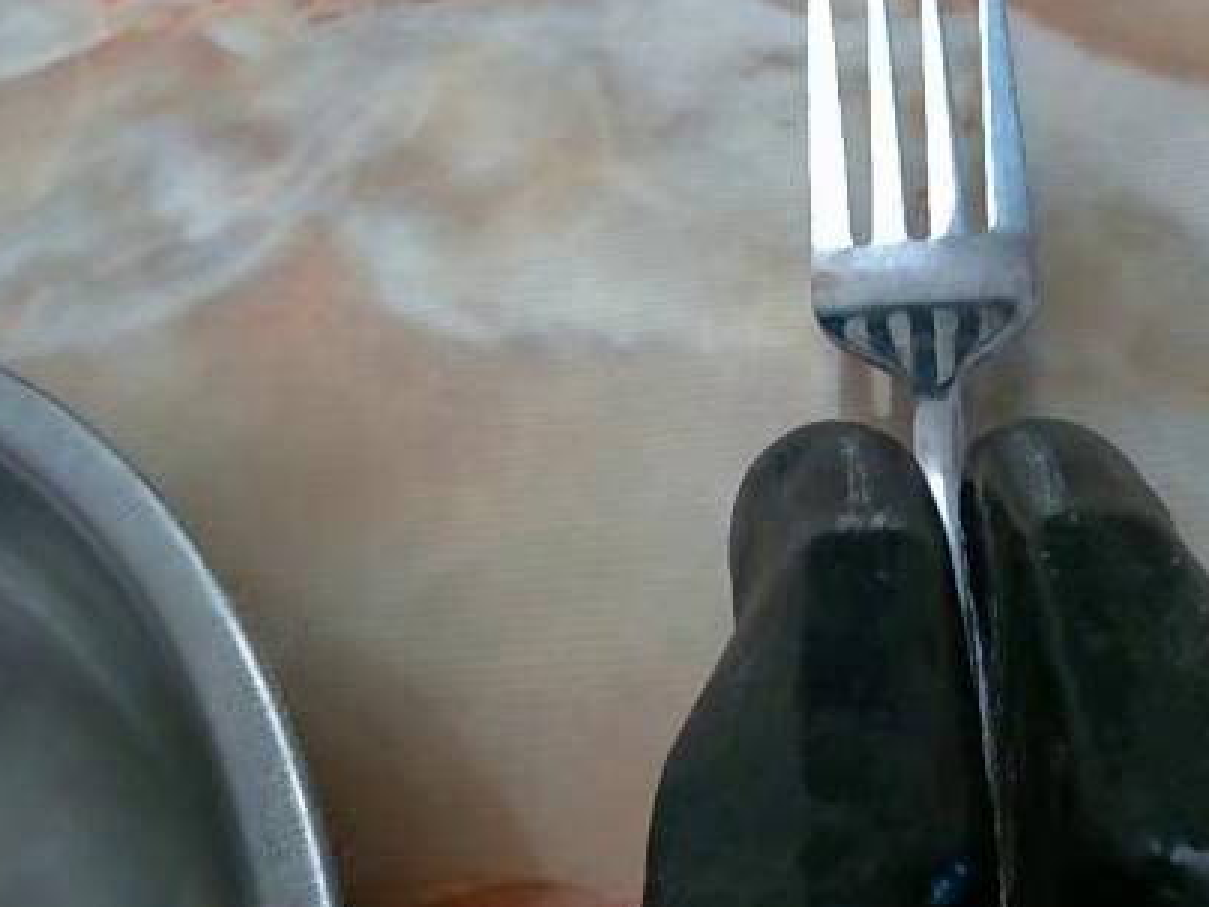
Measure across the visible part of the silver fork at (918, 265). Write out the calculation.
True span: about 2.4 cm
Edge pixels: (812, 278), (1032, 253)
Apparent span = sqrt((1032 - 812)^2 + (278 - 253)^2) = 221 px
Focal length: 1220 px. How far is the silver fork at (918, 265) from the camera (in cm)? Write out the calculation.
Depth = focal length * true span / apparent span = 1220 * 2.4 / 221 = 13.2 cm
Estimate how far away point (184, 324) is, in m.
0.159
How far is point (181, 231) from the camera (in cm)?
16.8
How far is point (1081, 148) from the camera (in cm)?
14.7
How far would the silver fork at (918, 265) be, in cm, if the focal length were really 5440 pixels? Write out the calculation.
Depth = focal length * true span / apparent span = 5440 * 2.4 / 221 = 59.1 cm
